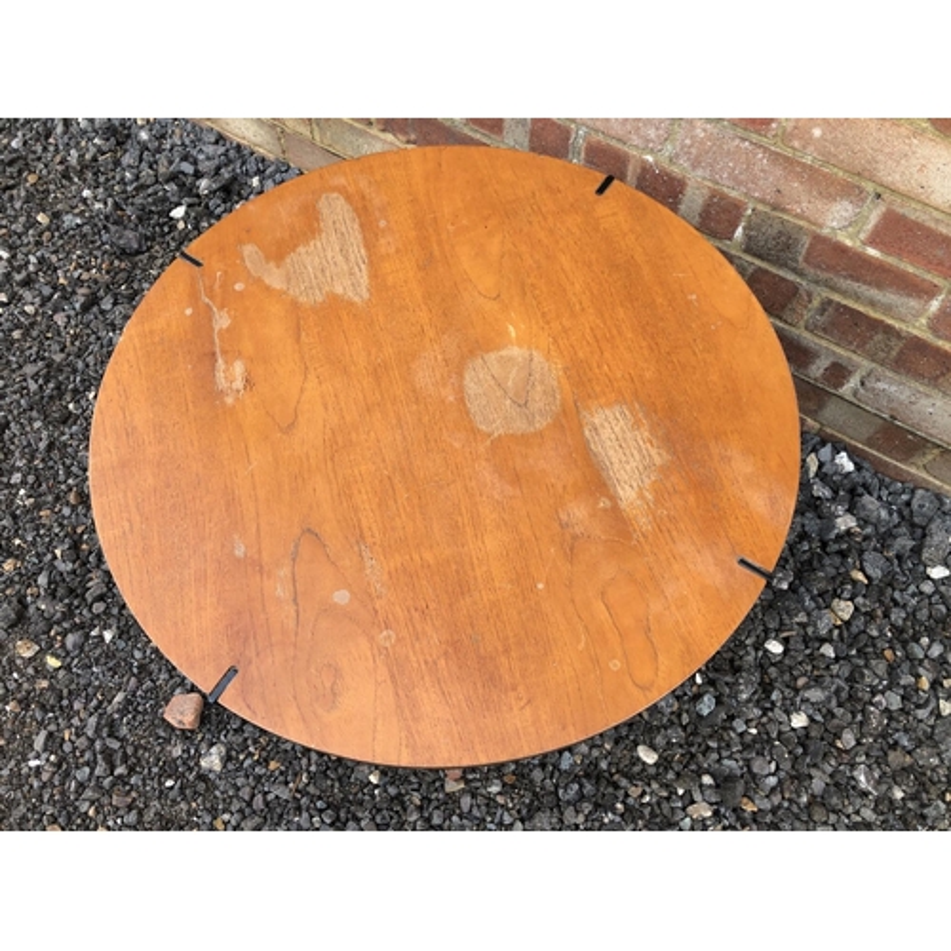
Along its longest axis, the red brick seen at (769, 175) measures 0.2 m.
The camera is separated from the red brick seen at (769, 175) by 1.4 m.
